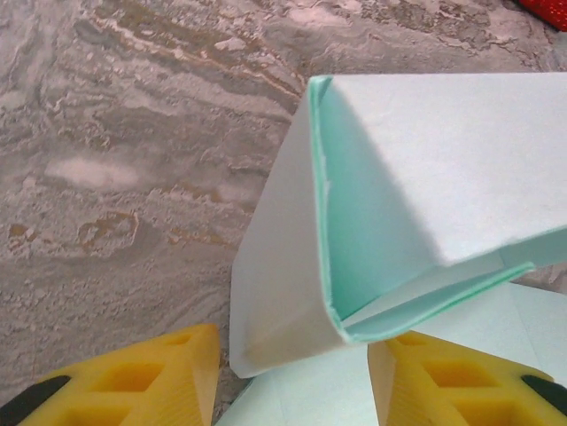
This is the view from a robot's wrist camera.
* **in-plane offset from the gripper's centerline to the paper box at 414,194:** 1.8 centimetres to the right and 5.2 centimetres up
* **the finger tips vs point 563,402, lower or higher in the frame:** higher
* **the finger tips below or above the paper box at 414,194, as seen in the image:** below
